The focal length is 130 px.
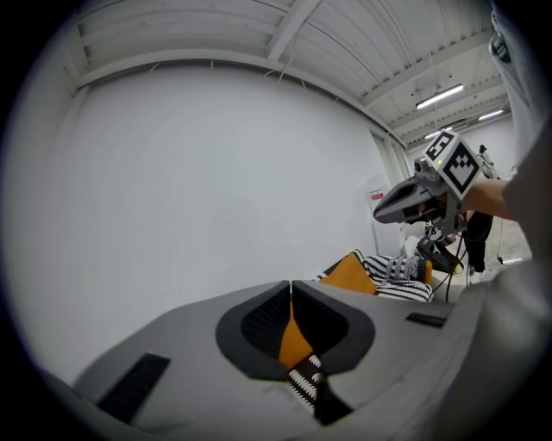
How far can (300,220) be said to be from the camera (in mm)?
908

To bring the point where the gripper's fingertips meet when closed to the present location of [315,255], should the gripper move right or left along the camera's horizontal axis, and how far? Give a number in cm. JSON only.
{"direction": "right", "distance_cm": 23.4}

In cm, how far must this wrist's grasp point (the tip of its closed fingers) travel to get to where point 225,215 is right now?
66.1

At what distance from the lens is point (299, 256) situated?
863 millimetres

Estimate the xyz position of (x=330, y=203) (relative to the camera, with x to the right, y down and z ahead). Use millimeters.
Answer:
(415, -116, 1076)

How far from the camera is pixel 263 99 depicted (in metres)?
0.931

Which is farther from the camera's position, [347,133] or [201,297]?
[347,133]

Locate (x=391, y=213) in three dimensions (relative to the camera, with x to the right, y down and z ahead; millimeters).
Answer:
(186, -7, 185)

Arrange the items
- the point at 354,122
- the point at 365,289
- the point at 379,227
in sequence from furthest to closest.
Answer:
the point at 354,122, the point at 379,227, the point at 365,289

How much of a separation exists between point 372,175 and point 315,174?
1.120 metres

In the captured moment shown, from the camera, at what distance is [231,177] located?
2.392 ft

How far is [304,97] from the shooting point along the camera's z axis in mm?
1198

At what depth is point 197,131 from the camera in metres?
0.656

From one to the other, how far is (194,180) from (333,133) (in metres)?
1.469

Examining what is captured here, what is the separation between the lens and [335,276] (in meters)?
0.742

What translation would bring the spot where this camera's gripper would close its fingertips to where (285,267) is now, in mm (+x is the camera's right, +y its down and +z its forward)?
(8, 271, 690)

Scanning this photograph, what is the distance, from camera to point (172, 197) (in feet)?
1.838

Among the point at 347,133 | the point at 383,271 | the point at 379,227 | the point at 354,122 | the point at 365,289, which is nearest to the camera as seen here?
the point at 365,289

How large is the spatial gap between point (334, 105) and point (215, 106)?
1694 mm

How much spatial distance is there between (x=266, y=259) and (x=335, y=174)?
1.003 m

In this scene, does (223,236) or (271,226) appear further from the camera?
(271,226)

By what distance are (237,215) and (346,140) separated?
1.572 metres

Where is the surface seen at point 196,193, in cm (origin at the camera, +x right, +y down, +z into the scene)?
(-46.8, -12.9, 62.3)

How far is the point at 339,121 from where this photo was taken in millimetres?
1428

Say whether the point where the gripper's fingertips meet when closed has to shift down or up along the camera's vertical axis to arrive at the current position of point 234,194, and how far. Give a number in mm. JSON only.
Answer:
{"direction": "up", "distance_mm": 187}

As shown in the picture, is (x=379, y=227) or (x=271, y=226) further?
(x=379, y=227)

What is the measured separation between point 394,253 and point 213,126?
2008mm
